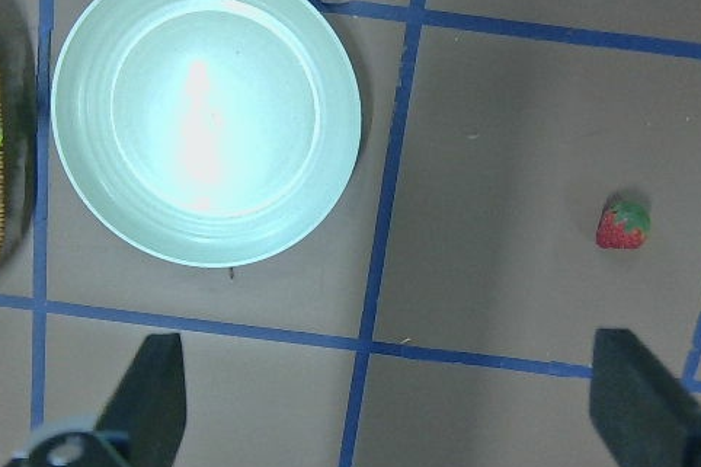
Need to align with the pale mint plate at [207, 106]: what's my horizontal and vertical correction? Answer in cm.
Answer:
Left by 10.3 centimeters; up by 2.7 centimeters
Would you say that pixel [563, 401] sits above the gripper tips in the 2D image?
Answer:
No
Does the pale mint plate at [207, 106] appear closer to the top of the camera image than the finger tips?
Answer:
Yes
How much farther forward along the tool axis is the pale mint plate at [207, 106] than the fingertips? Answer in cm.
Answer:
About 29.6 centimeters
